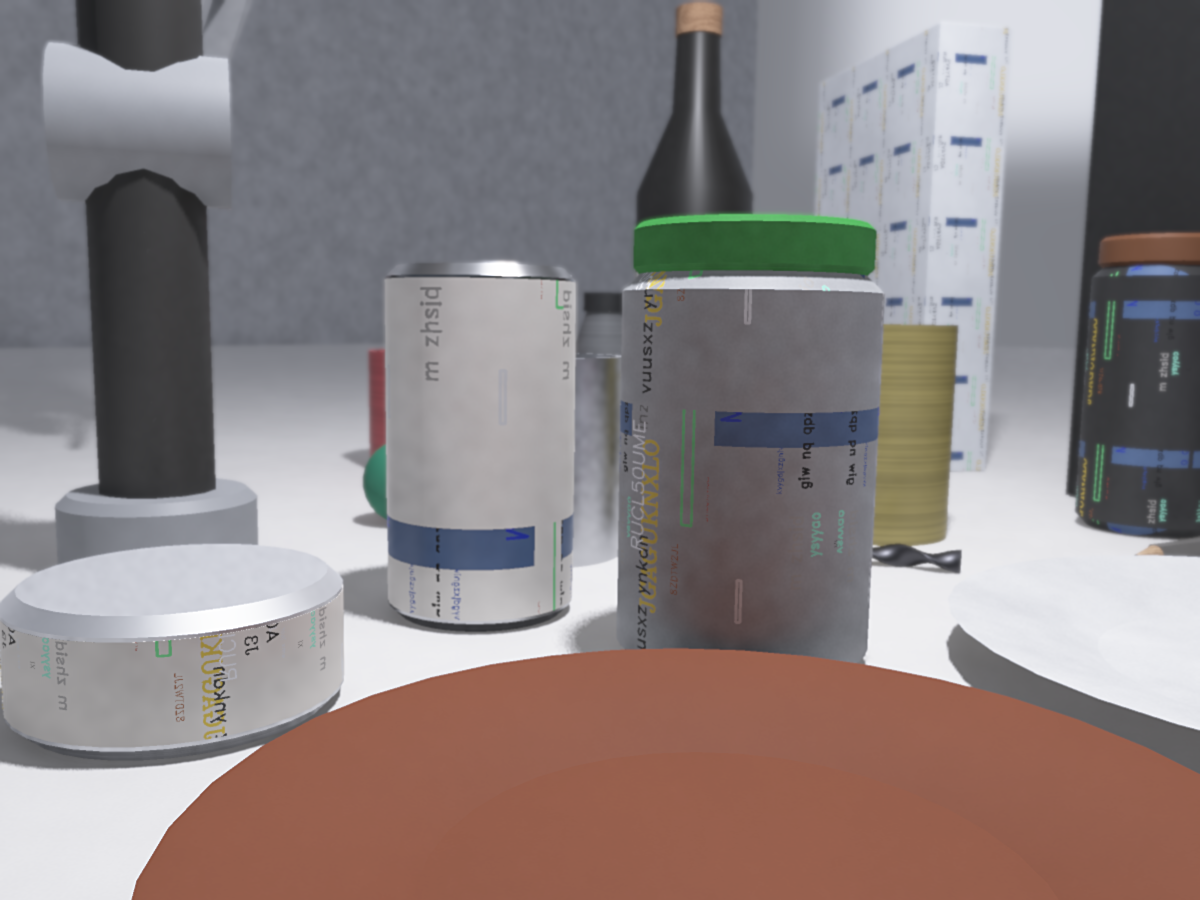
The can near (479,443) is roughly 63 millimetres across.
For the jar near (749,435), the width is 74 millimetres.
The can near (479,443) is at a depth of 334 millimetres.
